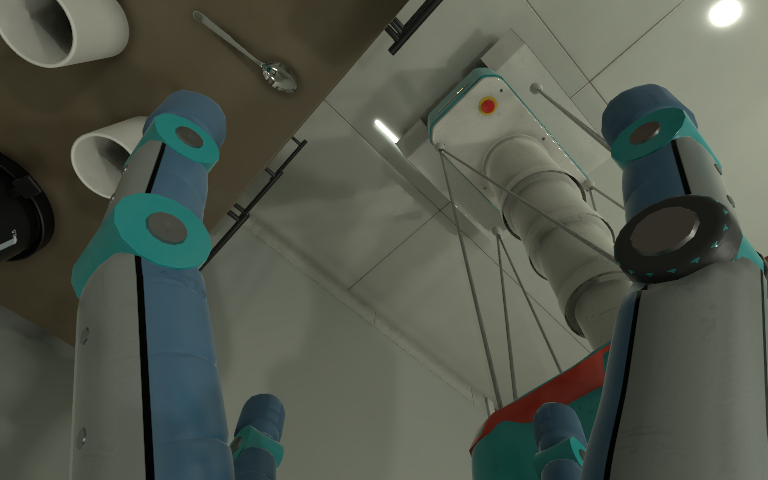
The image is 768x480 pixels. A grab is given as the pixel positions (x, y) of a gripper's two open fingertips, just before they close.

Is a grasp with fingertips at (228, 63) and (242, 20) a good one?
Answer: Yes

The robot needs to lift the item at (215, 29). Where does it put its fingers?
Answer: [[251, 68], [260, 45]]

